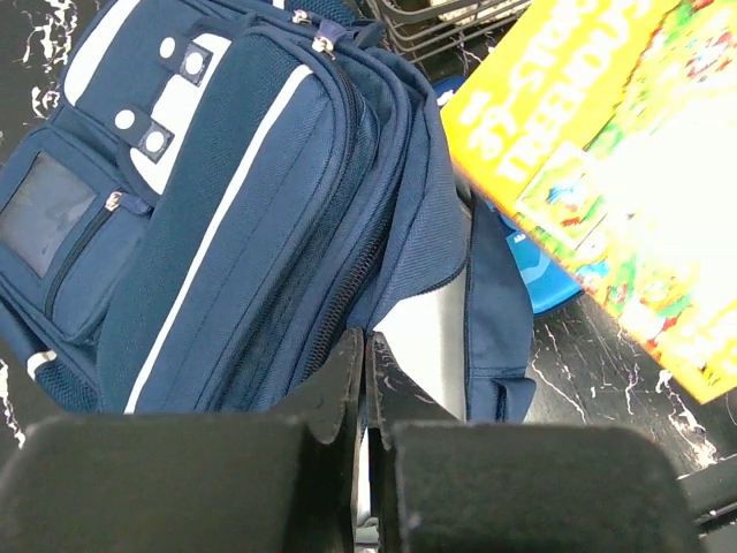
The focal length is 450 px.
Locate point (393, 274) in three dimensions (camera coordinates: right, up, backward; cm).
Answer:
(0.8, 0.2, -15.4)

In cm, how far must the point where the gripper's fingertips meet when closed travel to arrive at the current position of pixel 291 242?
5.7

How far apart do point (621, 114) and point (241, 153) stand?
0.572 feet

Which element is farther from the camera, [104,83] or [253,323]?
[104,83]

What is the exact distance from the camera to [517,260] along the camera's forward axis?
361mm

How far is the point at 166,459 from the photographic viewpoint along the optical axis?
3.2 centimetres

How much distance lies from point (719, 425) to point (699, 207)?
0.273 m

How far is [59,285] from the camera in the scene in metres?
0.322

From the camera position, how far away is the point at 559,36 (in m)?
0.210

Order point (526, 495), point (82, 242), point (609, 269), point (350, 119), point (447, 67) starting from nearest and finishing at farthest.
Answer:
point (526, 495), point (350, 119), point (609, 269), point (82, 242), point (447, 67)

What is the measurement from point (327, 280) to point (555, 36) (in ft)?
0.521

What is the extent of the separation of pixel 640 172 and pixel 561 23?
79 mm

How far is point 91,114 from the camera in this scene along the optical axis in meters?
0.329

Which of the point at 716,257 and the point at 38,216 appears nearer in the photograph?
the point at 716,257

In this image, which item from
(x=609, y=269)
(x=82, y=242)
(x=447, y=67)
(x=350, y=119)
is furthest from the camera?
(x=447, y=67)

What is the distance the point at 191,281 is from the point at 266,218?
47 millimetres

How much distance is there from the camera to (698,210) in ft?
0.643

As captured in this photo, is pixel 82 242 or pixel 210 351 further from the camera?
pixel 82 242

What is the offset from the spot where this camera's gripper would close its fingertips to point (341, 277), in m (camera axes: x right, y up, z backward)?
(-0.010, 0.021, -0.031)

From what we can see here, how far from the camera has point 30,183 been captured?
0.344 metres

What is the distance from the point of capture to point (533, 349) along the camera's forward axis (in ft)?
1.282

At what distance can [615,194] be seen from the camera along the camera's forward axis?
0.206 m

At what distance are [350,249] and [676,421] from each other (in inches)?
13.95

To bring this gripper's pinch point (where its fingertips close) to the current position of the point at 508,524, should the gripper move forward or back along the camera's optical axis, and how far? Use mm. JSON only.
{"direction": "back", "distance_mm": 117}

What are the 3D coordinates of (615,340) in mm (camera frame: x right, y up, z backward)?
(213, -52, -387)

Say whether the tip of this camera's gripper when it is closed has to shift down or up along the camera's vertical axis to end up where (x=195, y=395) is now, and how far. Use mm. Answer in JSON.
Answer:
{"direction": "down", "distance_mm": 29}

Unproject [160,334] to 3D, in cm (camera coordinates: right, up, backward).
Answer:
(-9.6, -2.5, -20.5)
